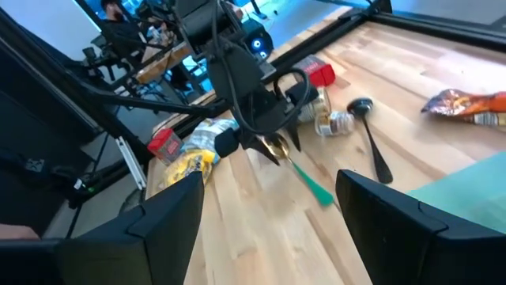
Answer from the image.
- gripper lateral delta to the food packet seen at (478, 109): right: 29.2 cm
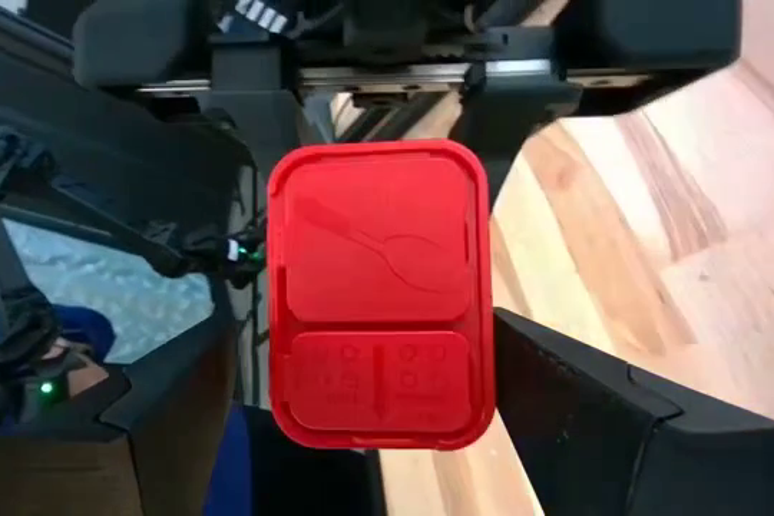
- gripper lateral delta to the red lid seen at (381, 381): right: 0.1 cm
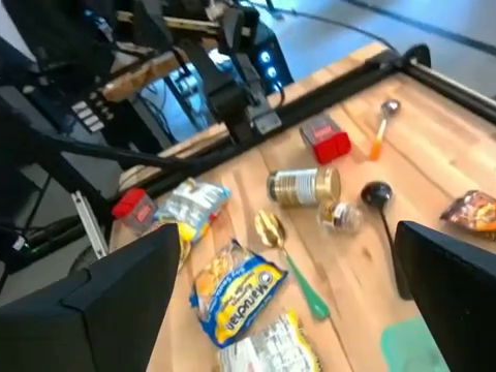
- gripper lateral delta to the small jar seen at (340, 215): right: 9.6 cm
